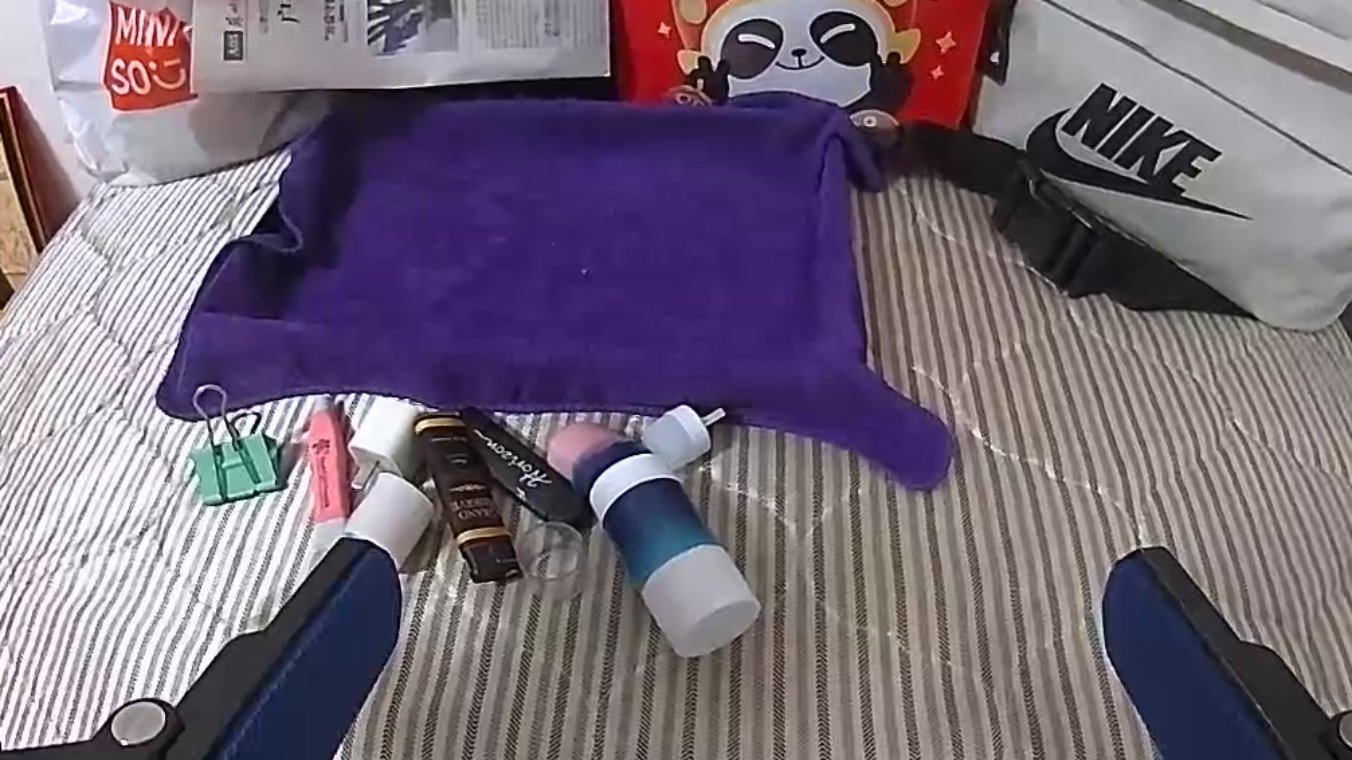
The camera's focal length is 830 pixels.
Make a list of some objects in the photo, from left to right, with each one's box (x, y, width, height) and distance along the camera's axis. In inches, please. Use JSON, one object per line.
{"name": "purple towel", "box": [157, 97, 795, 390], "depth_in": 17.3}
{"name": "green binder clip", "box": [191, 383, 94, 123], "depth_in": 12.7}
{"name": "pink highlighter", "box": [303, 399, 50, 146], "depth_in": 13.4}
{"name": "black marker", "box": [415, 412, 106, 172], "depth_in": 12.4}
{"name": "black marker", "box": [459, 407, 136, 126], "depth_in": 13.2}

